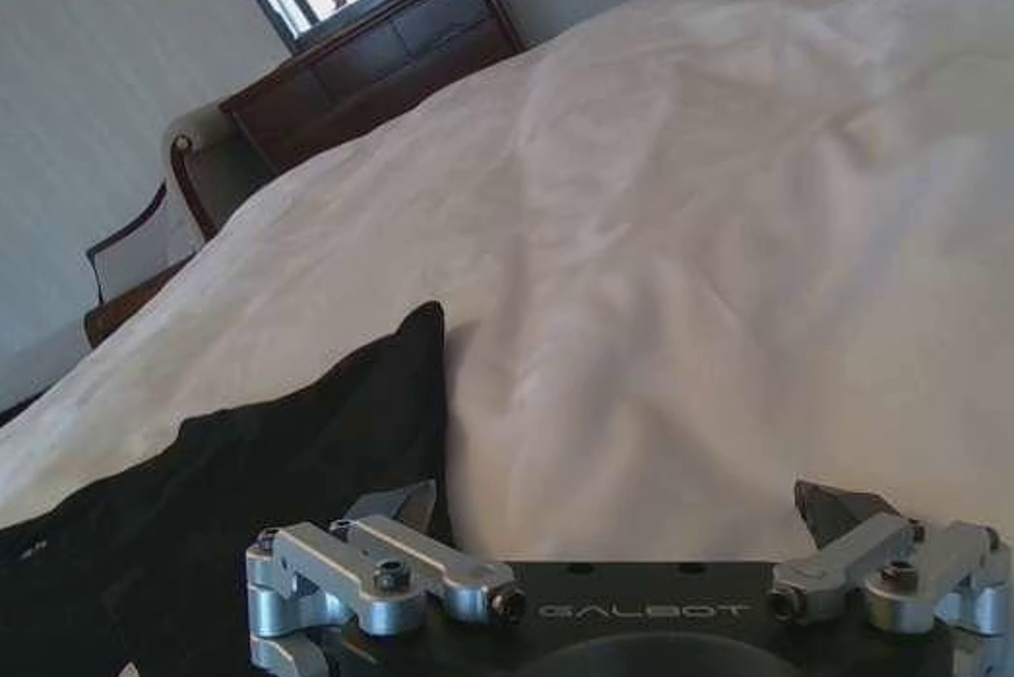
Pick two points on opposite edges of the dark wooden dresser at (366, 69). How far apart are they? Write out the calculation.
Real size ~ 114.4 cm
Opposite edges: (244, 134), (500, 0)
Apparent size = sqrt((500 - 244)**2 + (134 - 0)**2) = 289 px
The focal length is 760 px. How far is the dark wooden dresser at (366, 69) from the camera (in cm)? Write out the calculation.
Depth = focal length * real size / apparent size = 760 * 114.4 / 289 = 300.8 cm
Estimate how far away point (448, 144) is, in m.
0.87
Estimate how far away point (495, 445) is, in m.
0.29
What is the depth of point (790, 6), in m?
0.62
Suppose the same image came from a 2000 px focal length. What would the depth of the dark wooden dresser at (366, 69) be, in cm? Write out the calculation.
Depth = focal length * real size / apparent size = 2000 * 114.4 / 289 = 791.7 cm
